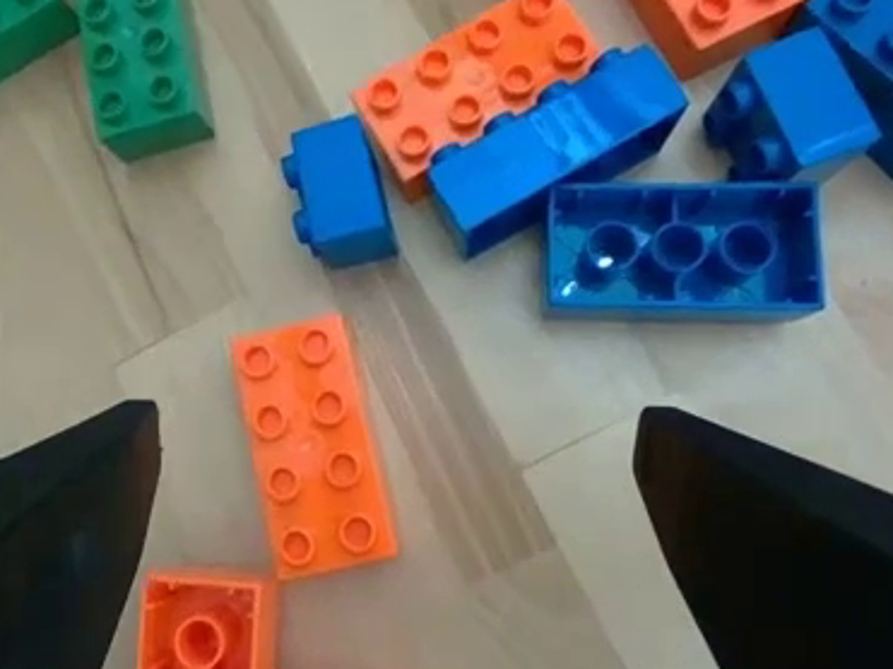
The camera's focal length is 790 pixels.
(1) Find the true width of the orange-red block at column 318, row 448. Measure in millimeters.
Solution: 31 mm
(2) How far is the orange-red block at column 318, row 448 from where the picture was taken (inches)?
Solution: 7.9 in
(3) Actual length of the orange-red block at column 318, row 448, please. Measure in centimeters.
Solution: 6.3 cm
